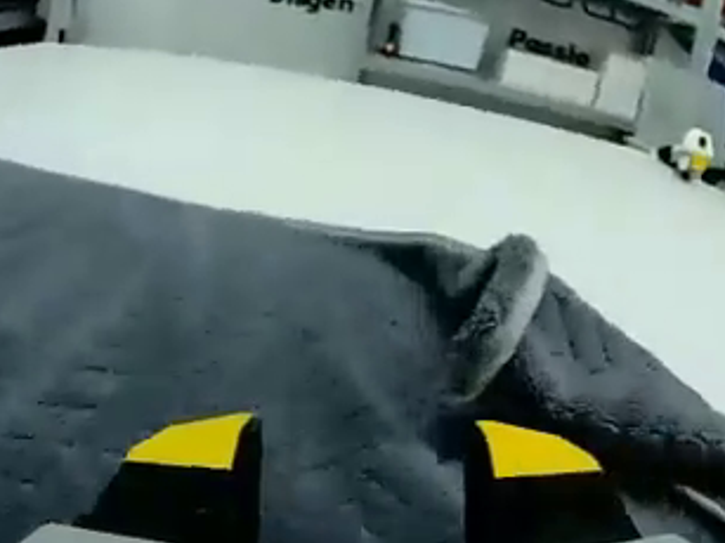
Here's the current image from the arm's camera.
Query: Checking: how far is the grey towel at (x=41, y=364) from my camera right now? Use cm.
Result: roughly 17.2 cm
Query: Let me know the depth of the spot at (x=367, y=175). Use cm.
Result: roughly 45.7 cm
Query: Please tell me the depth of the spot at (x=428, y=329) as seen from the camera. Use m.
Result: roughly 0.251 m
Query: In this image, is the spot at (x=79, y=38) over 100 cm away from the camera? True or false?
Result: true
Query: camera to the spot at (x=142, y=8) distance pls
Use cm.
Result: roughly 223.9 cm
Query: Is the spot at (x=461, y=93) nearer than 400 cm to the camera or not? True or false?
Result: true
